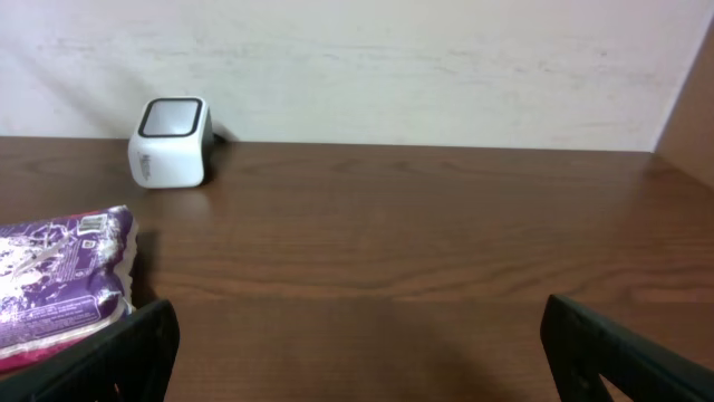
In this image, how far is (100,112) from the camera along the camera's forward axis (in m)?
0.580

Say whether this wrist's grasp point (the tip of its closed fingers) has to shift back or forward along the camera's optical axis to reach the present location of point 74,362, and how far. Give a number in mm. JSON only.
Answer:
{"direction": "back", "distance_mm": 31}

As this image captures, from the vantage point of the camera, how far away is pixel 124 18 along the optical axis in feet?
1.675

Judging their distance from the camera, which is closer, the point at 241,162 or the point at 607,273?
the point at 607,273

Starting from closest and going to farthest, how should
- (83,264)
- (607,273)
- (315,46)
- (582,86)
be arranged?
1. (83,264)
2. (607,273)
3. (315,46)
4. (582,86)

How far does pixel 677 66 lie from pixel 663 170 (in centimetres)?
16.2

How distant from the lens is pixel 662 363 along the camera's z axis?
6.1cm

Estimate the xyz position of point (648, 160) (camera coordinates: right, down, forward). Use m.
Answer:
(0.489, -0.065, 0.594)

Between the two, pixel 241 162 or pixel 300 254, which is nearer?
pixel 300 254

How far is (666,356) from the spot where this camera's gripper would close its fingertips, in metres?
0.064

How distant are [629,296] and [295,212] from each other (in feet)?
1.137

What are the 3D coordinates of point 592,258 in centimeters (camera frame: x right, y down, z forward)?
(25.0, 6.2, 37.5)

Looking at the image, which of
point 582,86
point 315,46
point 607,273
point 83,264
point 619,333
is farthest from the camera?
point 582,86

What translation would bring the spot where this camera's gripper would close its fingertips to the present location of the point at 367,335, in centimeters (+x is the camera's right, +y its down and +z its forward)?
(1.1, 7.2, 19.1)

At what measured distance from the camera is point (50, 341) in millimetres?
235

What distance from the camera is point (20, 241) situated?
0.905 ft

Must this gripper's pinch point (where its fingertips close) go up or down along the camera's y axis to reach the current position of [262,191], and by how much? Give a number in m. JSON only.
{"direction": "up", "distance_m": 0.045}

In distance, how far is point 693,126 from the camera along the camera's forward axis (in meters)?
0.557

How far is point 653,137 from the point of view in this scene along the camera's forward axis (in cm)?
61.8

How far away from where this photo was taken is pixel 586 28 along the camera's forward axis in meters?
0.529

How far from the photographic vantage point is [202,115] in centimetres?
48.5

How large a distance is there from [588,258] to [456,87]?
0.318m

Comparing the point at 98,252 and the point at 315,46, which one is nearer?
the point at 98,252

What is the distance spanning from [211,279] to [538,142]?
55.8 centimetres

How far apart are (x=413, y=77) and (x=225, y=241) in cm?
37.1

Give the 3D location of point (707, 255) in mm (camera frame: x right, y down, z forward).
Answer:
(380, 60, 386)

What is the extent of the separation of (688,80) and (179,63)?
792 mm
